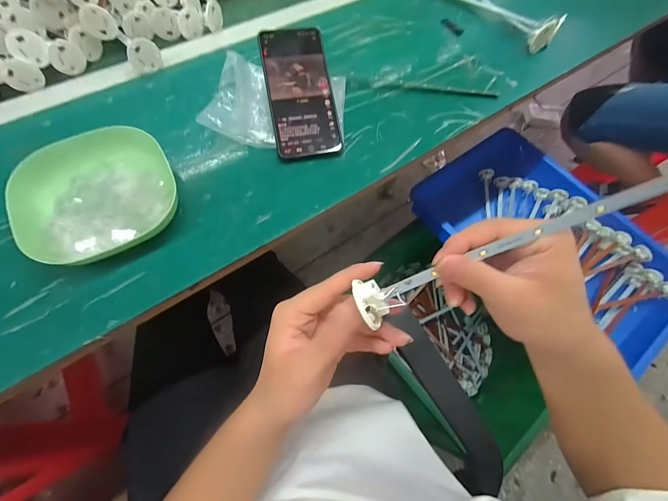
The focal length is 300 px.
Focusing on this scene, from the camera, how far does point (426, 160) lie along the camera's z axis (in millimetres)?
1343

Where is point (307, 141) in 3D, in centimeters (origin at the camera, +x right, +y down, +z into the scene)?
(-3.0, -12.7, 35.3)

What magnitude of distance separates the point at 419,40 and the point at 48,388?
1.337m

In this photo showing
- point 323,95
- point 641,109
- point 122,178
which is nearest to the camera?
point 122,178

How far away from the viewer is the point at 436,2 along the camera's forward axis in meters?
0.521

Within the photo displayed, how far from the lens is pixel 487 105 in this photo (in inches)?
16.25

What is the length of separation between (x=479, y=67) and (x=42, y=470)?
1.286 m

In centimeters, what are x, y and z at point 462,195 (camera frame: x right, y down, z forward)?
(34.2, -14.7, 80.8)

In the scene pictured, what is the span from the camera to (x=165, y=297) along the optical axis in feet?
0.933

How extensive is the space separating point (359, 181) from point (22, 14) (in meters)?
0.494

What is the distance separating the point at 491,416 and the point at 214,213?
0.891 metres

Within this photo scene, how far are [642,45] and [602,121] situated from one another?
0.585 m

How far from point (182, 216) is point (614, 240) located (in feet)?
3.044

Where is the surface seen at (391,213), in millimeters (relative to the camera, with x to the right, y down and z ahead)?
(230, -149, 1218)

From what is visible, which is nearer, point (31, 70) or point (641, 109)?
point (31, 70)

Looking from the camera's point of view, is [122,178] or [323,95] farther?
[323,95]

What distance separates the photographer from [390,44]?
44.9 centimetres

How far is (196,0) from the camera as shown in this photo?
0.481m

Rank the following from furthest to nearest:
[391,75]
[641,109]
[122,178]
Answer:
1. [641,109]
2. [391,75]
3. [122,178]

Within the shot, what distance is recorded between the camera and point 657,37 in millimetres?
1008

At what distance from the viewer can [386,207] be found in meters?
1.210

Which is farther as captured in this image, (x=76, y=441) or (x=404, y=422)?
(x=76, y=441)

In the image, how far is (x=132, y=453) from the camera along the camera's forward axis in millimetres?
452
